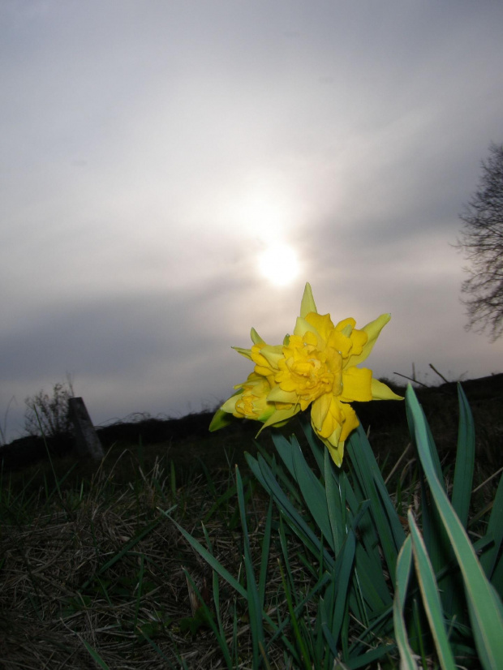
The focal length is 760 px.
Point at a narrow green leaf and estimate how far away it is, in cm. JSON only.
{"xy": [430, 596], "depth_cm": 30.2}
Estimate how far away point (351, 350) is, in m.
0.416
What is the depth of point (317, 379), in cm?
40.4
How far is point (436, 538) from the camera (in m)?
0.430
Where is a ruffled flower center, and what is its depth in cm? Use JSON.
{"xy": [309, 369], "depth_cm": 40.5}
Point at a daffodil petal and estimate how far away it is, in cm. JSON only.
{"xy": [371, 339], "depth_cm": 42.9}
